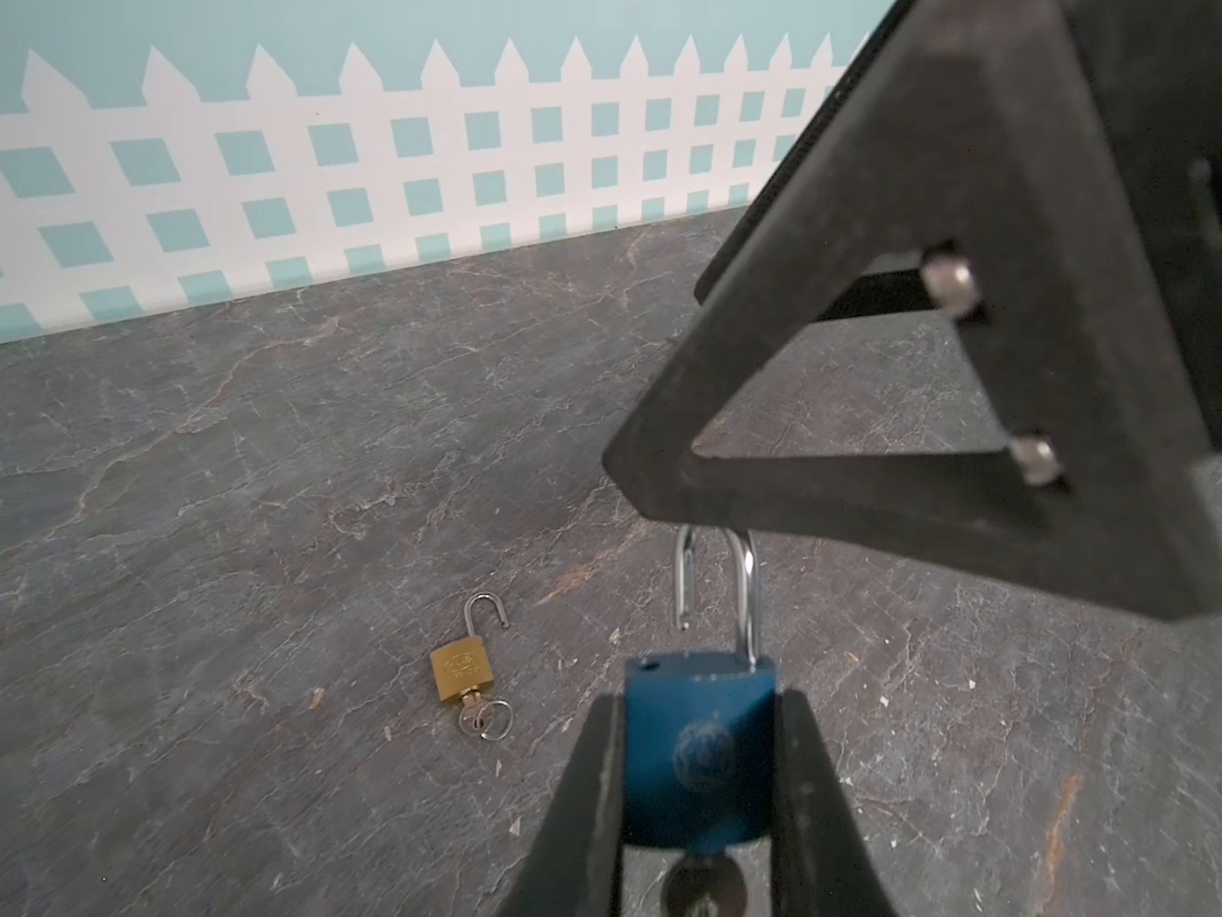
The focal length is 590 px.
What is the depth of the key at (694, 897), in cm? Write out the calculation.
Physical size ≈ 1.3 cm
Edge pixels: (661, 897), (748, 897)
Size in the image = 748 - 661 = 87 px
Depth = focal length * physical size / size in the image = 590 * 1.3 / 87 = 8.8 cm
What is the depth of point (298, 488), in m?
0.354
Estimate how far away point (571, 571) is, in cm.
33.8
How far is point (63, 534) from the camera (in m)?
0.318
